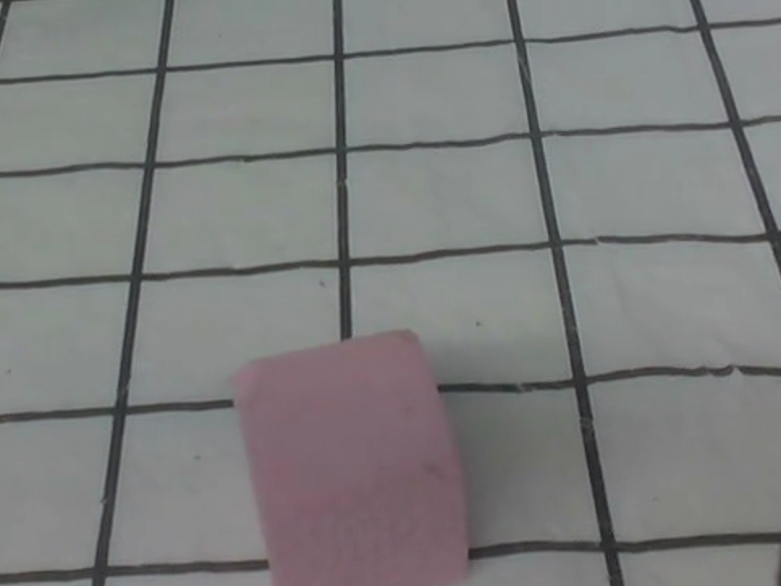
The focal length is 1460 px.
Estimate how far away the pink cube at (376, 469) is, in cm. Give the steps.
Real span ~ 3.5 cm
Opposite edges: (256, 494), (457, 453)
Apparent span = sqrt((457 - 256)**2 + (494 - 453)**2) = 205 px
Distance from the camera = focal length * real span / apparent span = 1460 * 3.5 / 205 = 24.9 cm
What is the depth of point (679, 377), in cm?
30.1
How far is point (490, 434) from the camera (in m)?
0.295
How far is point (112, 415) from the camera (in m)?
0.309
